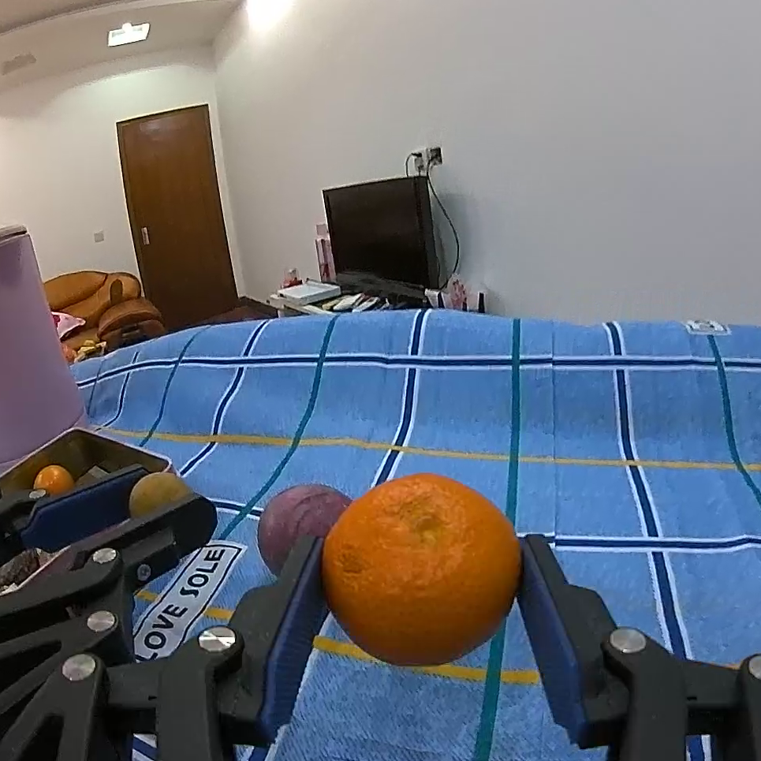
### From what you can see, is the dimpled round orange at column 423, row 563 narrow enough to fit between fingers opened to 2 centimetres? Answer yes or no.
No.

### Moving the tall lilac cylindrical container at column 16, row 386 toward the cloth at column 602, row 435: is that a move to the left or to the right in this view?
Right.

### With the dimpled round orange at column 423, row 563 as the goal, is the required motion of the cloth at column 602, row 435 to the left or to the right in the image?
Left.

### In the frame, which way do you look from the dimpled round orange at column 423, row 563 to find the cloth at column 602, row 435: down or up?
Up.

### To get to the tall lilac cylindrical container at column 16, row 386, what vertical direction in the photo does the dimpled round orange at column 423, row 563 need to move in?
Up.

